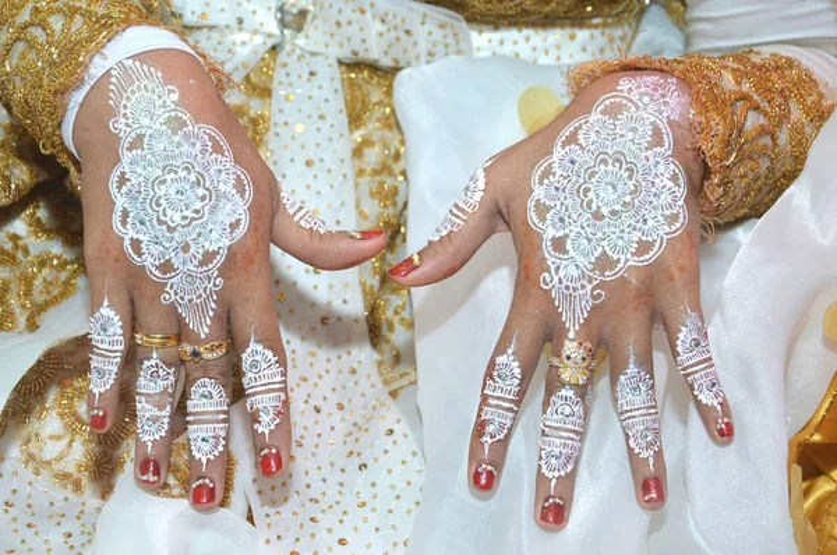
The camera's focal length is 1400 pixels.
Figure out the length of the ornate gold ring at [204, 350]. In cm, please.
2.0 cm

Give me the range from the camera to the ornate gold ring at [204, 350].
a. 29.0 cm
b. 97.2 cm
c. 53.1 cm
c

